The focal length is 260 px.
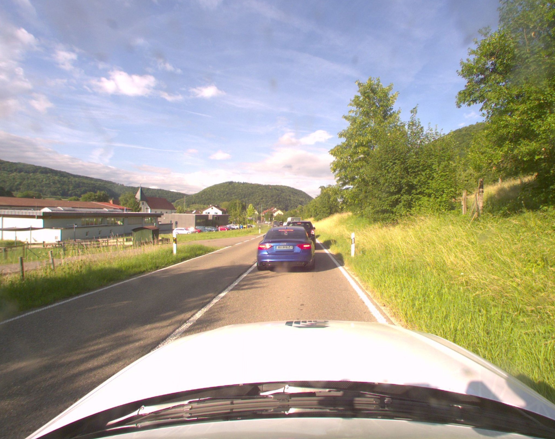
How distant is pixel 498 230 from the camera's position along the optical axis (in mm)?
6515

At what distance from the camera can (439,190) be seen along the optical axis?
15.4 metres

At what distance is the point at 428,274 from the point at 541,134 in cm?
420

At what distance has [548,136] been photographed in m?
5.11

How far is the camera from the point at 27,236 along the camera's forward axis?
47.3 meters

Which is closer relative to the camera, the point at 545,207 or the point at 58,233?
the point at 545,207

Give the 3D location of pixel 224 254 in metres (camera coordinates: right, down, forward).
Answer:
(-2.49, 1.64, 13.07)

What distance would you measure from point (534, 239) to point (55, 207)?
84.6 meters

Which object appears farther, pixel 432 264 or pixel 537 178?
pixel 537 178

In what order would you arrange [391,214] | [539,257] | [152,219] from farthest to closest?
[152,219], [391,214], [539,257]

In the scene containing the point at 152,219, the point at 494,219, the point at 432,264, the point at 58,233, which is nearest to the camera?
the point at 432,264

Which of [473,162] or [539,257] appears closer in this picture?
[539,257]

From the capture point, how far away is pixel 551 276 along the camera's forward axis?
167 inches

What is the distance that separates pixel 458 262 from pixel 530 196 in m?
4.50

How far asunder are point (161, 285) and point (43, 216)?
174 feet

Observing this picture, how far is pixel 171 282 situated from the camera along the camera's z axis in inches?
277

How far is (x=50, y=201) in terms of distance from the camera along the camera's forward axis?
244 feet

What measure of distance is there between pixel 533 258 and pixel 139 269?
10.0 metres

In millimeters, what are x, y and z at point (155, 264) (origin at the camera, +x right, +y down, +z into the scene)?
(-4105, 1518, 9536)

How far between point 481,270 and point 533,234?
6.42 ft

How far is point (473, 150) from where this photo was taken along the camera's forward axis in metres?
8.03

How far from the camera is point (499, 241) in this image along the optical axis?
6.31 meters

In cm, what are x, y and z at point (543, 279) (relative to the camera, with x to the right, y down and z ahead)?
(444, 98, 396)
